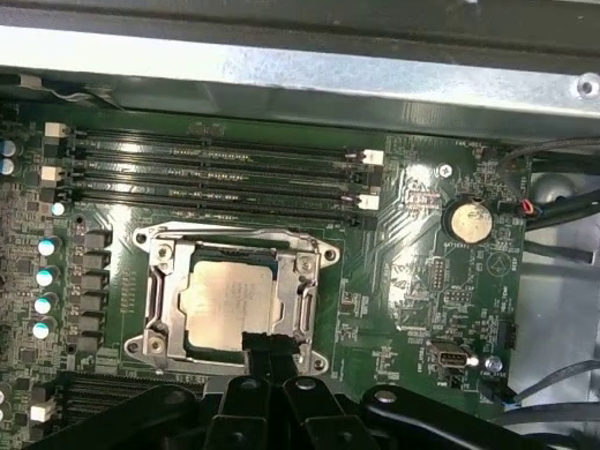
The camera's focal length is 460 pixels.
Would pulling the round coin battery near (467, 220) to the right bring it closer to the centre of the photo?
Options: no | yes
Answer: no
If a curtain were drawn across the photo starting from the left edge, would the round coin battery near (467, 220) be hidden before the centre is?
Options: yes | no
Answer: no
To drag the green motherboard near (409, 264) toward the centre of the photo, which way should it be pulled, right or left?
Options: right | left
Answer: left
